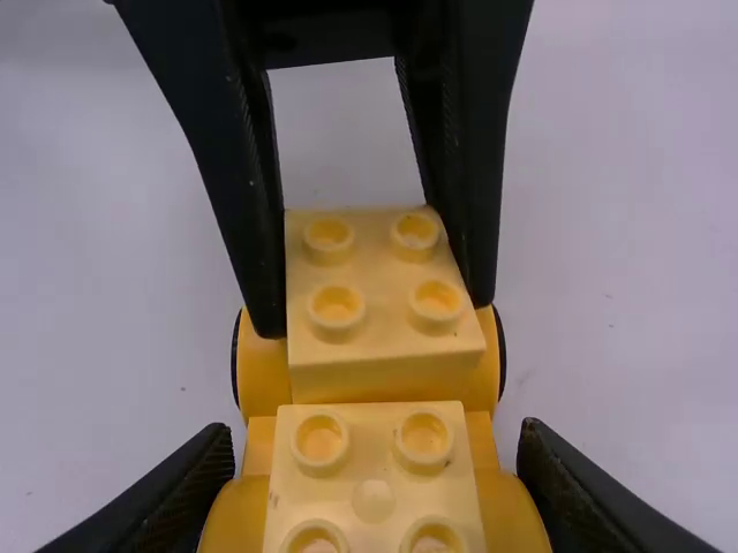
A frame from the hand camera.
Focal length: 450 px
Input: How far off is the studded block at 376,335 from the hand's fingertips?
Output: 30 millimetres, roughly.
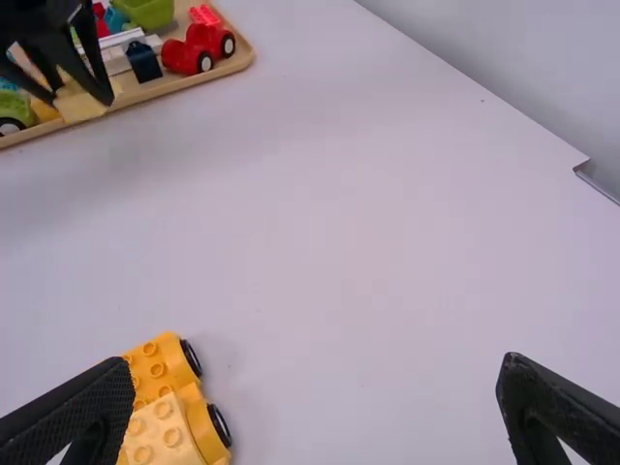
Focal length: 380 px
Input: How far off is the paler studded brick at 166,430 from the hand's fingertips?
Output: 144 millimetres, roughly.
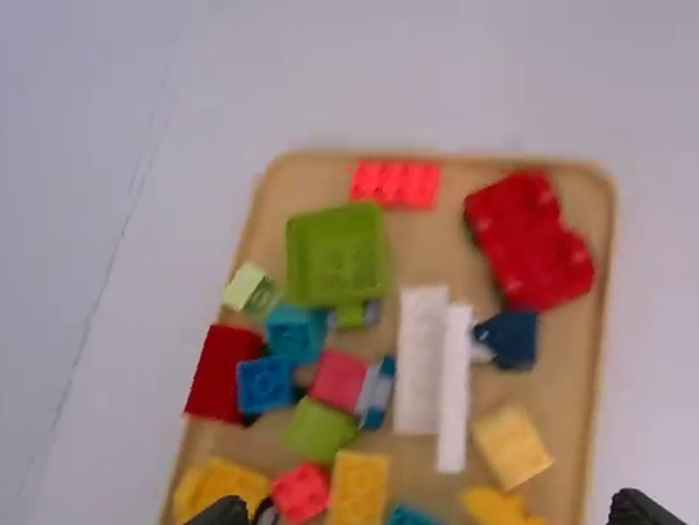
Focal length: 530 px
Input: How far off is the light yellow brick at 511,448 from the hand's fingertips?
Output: 224 millimetres, roughly.
